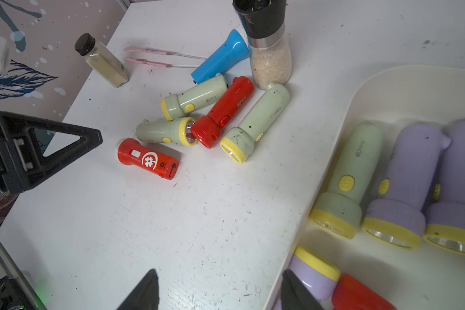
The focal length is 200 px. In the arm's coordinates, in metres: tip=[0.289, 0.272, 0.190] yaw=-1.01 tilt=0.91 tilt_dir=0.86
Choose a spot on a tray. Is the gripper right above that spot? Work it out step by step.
Tray: pixel (395, 86)
Where the gripper would land: (269, 265)
Error right in the picture ~ 0.157 m
Error up in the picture ~ 0.172 m
Picture right, in the arm's axes = (cos(yaw), sin(yaw)) = (cos(-1.01), sin(-1.01)) = (0.532, -0.847)
Picture up, in the arm's axes = (-sin(yaw), cos(yaw)) = (0.847, 0.532)
Move = error right * picture right + error up * picture up = 0.157 * (0.532, -0.847) + 0.172 * (0.847, 0.532) = (0.229, -0.041) m
New position = tip + move = (0.289, 0.272) + (0.229, -0.041) = (0.518, 0.231) m
Length of the move = sqrt(0.229**2 + (-0.041)**2) = 0.233 m
Lined up (within 0.02 m)? 0.233 >= 0.02, so no
